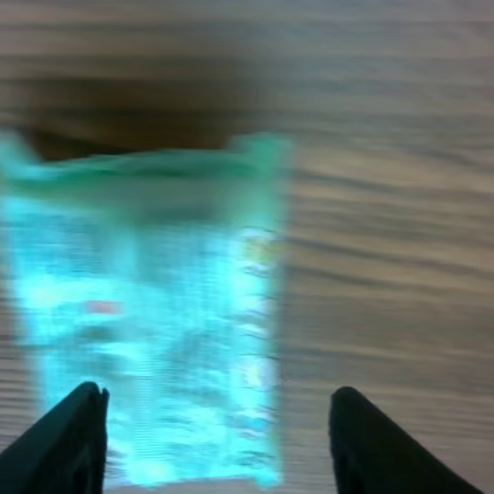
Determine if the teal packet at pixel <133, 235> is positioned left of the end effector. Answer: yep
Compute the depth of the teal packet at pixel <133, 235> in camera coordinates. Report lengths in mm. Just the number. Answer: 116
In the tool frame, what's the up/down move from the current aim to the teal packet at pixel <133, 235>, in mm? Answer: 25 up
